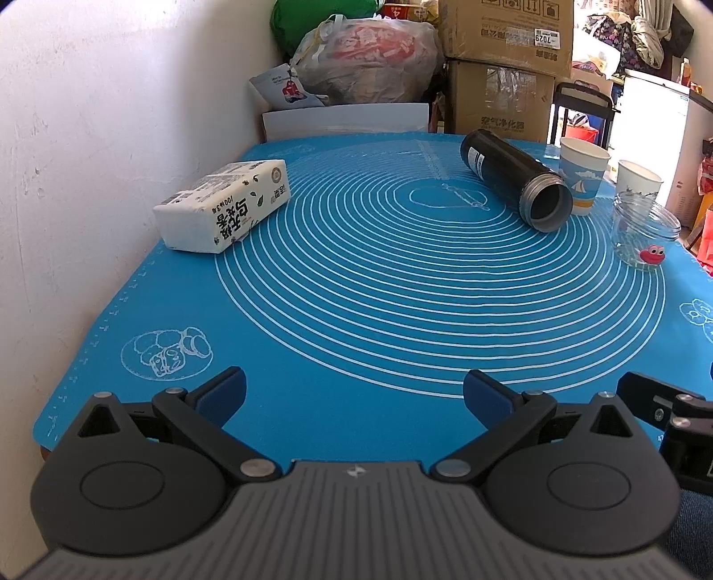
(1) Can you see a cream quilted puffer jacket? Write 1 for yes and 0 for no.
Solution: 0
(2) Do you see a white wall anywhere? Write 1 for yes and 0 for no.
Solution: 1
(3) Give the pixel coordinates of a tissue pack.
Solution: 224,204
